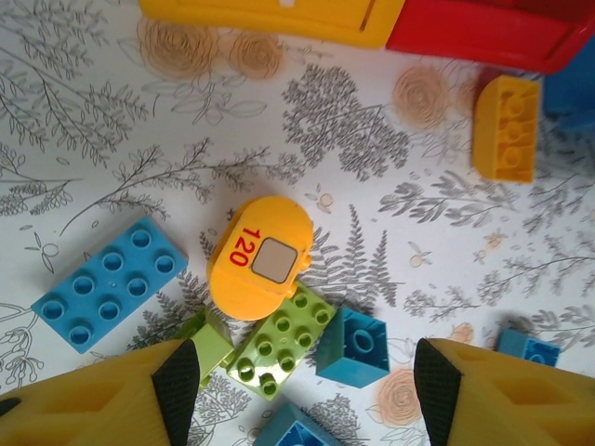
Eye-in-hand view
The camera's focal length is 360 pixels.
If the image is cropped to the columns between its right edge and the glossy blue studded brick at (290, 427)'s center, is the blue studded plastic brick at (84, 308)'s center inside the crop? no
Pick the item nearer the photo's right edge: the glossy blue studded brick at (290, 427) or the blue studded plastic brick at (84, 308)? the glossy blue studded brick
